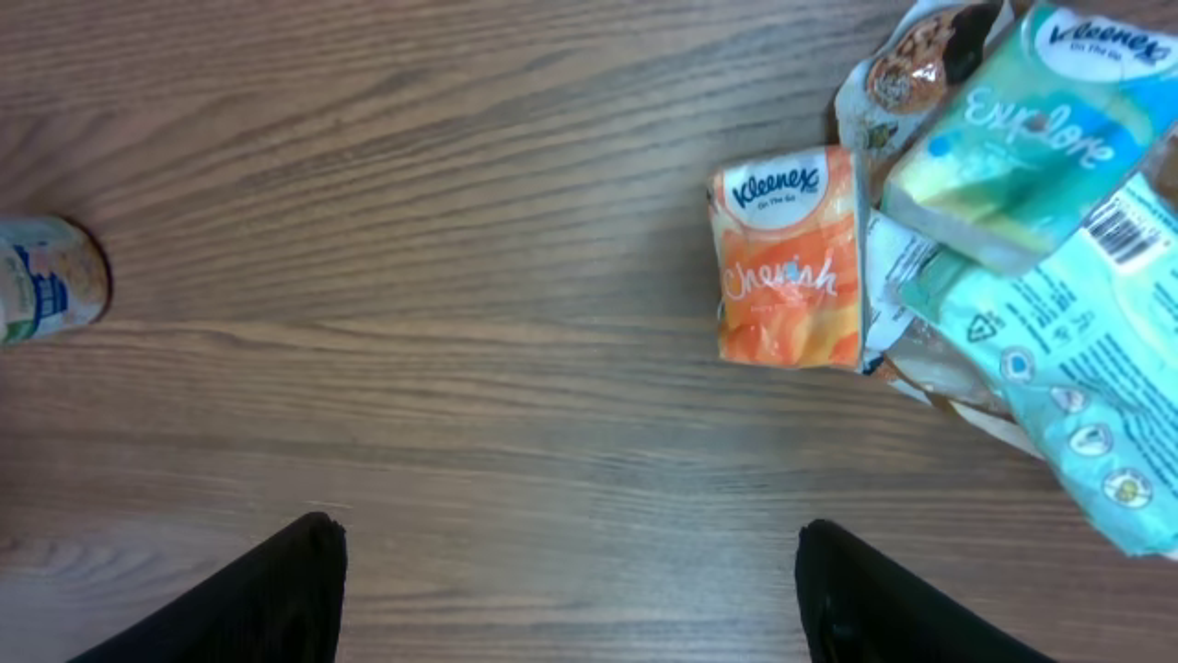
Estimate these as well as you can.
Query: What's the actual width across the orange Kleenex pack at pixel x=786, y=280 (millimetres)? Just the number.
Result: 48
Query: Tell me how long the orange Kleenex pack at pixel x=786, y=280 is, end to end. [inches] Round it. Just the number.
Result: 3
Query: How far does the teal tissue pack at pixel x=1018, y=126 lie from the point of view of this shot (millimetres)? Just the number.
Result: 172
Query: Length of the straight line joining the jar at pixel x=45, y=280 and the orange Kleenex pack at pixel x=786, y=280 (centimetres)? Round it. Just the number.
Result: 37
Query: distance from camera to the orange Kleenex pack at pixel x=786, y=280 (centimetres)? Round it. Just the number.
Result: 21
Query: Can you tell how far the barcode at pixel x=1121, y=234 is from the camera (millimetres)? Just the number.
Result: 181
